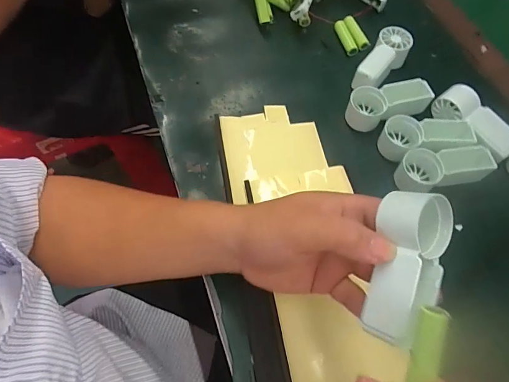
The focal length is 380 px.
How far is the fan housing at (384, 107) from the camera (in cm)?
42.4
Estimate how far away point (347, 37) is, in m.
0.48
